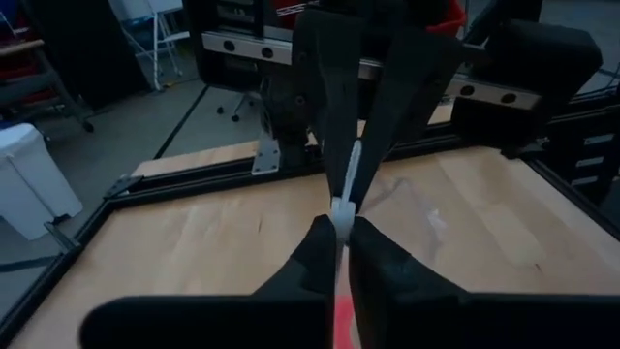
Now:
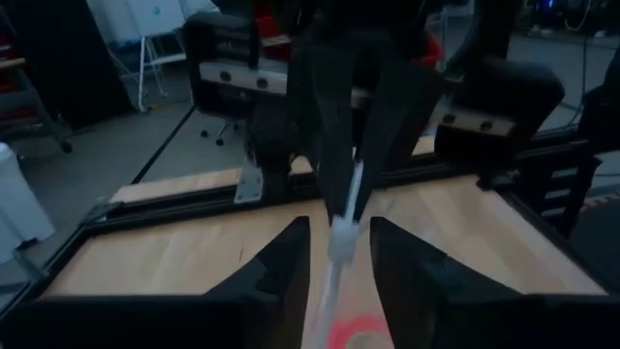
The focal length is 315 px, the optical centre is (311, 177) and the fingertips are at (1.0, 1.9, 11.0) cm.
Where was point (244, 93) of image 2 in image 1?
[255, 64]
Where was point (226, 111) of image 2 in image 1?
[232, 83]
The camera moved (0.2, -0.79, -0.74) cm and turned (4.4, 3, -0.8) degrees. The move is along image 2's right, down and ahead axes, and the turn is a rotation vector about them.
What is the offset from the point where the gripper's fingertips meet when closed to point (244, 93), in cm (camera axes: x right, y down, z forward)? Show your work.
Same point in image 1: (255, 64)
Lens distortion: small
Corrected for the turn = (255, 64) rotated by (-4.4, -3, 0.8) degrees = (241, 89)
Shift in y = 89 - 93 = -4 px, too small to triangulate
Depth: about 18.3 cm
Right of the camera = (x - centre x) * depth / focal length = (244 - 311) * 18.3 / 315 = -3.9 cm
Down from the camera = (y - centre y) * depth / focal length = (93 - 177) * 18.3 / 315 = -4.9 cm
Offset = (right, down, depth) - fingertips = (-3.9, -4.9, 18.3) - (1.0, 1.9, 11.0) = (-4.9, -6.8, 7.3) cm
Between the fingers? no
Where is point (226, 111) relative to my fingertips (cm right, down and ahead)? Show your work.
Same point in image 1: (232, 83)
Lens distortion: small
Corrected for the turn = (232, 83) rotated by (-4.4, -3, 0.8) degrees = (217, 106)
Shift in x = 217 - 226 = -9 px, too small to triangulate
Depth: about 18.6 cm
Right of the camera = (x - centre x) * depth / focal length = (226 - 311) * 18.6 / 315 = -5.0 cm
Down from the camera = (y - centre y) * depth / focal length = (111 - 177) * 18.6 / 315 = -3.9 cm
Offset = (right, down, depth) - fingertips = (-5.0, -3.9, 18.6) - (1.0, 1.9, 11.0) = (-6.0, -5.8, 7.6) cm
Between the fingers? no
